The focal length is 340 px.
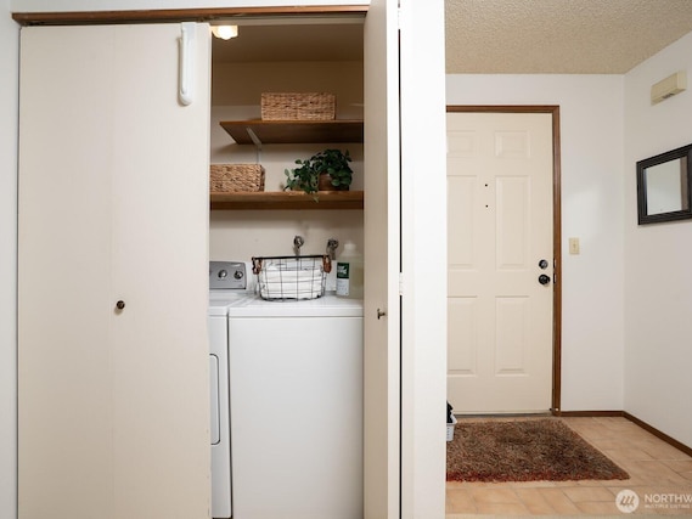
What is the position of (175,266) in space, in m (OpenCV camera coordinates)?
(-0.63, 0.03, 1.25)

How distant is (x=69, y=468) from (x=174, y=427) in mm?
414

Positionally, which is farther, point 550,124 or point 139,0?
point 550,124

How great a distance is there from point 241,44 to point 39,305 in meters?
1.57

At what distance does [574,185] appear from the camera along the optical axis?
8.13 feet

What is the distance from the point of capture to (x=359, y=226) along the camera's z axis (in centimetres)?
199

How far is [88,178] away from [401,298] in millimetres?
1211

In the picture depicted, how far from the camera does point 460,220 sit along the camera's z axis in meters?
2.47

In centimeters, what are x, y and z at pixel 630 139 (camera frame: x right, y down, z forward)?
(198, -84, 243)

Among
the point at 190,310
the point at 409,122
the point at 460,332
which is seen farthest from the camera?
the point at 460,332

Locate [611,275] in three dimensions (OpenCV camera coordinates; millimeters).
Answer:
(1892, 113, 2495)

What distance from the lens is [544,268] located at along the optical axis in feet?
8.15

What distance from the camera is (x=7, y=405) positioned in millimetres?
1224

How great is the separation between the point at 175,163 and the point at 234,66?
1126 millimetres

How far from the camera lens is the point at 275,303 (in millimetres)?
1513

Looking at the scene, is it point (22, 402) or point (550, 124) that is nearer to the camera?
point (22, 402)

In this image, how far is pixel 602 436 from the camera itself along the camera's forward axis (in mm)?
2216

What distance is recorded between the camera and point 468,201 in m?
2.47

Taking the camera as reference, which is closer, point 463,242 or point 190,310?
point 190,310

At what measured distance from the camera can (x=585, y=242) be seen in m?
2.48

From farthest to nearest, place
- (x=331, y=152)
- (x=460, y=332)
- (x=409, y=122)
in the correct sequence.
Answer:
(x=460, y=332), (x=331, y=152), (x=409, y=122)

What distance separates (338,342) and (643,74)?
2.71 metres

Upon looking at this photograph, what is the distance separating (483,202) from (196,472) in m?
2.30
